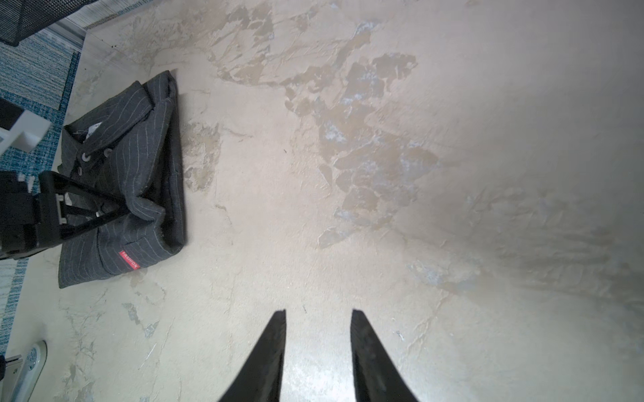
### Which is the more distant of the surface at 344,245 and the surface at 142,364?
The surface at 142,364

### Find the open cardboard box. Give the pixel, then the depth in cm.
Not in this picture

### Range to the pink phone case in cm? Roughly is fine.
No pink phone case in view

